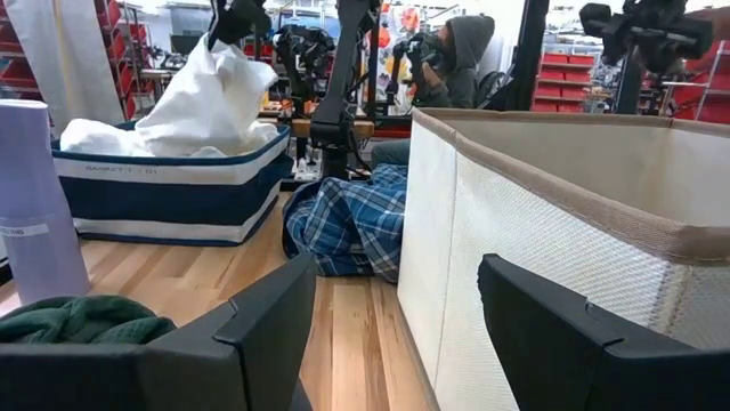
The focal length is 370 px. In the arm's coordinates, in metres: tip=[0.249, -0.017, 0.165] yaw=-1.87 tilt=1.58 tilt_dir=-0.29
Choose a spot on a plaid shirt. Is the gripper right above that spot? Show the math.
Plaid shirt: at (343, 215)
Going straight down, the gripper lands: below the image
Error right in the image ≈ -0.039 m
Error up in the image ≈ 0.311 m
Image right, in the arm's axes = (cos(yaw), sin(yaw)) = (cos(-1.87), sin(-1.87)) = (-0.295, -0.956)
Image up, in the arm's axes = (-sin(yaw), cos(yaw)) = (0.956, -0.295)
Move = error right × image right + error up × image up = -0.039 × (-0.295, -0.956) + 0.311 × (0.956, -0.295) = (0.309, -0.054) m
New position = tip + move = (0.249, -0.017) + (0.309, -0.054) = (0.558, -0.071) m
Distance to move = √(0.309² + (-0.054)²) = 0.314 m
Lined up (within 0.02 m)? 0.314 ≥ 0.02, so no
